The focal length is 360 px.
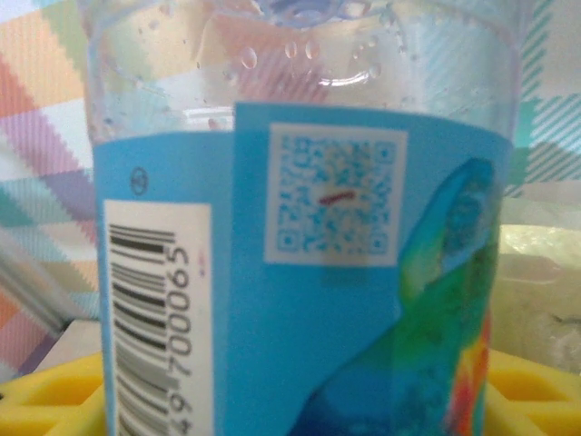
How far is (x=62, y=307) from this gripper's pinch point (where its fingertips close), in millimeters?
856

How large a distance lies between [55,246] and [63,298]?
185 millimetres

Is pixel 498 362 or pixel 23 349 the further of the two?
pixel 23 349

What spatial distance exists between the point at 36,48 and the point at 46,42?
18mm

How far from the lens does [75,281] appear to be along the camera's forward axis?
68.5 cm

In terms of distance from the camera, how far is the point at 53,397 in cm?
6.8

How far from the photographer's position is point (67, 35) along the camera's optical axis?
35.9 centimetres

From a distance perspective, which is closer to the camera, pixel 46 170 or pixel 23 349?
pixel 46 170

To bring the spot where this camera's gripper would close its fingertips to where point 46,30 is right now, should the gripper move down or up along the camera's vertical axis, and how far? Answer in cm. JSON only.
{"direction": "up", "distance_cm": 22.8}

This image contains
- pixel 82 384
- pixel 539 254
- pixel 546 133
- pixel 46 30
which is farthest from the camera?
pixel 46 30

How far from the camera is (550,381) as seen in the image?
6.6 cm

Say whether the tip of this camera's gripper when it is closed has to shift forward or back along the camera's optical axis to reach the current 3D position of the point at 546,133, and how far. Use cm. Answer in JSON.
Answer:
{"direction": "forward", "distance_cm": 22.2}

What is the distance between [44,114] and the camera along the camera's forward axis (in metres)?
0.434

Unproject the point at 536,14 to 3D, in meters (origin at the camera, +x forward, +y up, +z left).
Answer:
(0.262, 0.152, -0.185)

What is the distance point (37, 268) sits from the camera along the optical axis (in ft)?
2.262

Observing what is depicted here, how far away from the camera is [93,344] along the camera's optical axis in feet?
2.291

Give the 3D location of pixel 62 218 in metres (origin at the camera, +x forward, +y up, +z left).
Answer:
(0.565, 0.001, 0.358)

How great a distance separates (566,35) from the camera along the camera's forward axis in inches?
10.50

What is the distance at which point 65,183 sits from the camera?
0.507m

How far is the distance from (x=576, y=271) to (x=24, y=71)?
562 mm

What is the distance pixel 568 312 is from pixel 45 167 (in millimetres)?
614

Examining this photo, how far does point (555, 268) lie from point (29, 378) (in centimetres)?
30.8

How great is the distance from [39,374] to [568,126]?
1.294 feet

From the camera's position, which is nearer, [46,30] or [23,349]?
[46,30]

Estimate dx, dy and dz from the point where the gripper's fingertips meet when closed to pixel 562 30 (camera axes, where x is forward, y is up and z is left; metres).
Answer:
(0.172, 0.176, -0.205)

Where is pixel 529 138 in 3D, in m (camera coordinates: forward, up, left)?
(0.322, 0.073, -0.222)

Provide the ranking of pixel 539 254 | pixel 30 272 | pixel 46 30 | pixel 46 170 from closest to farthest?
pixel 539 254 → pixel 46 30 → pixel 46 170 → pixel 30 272
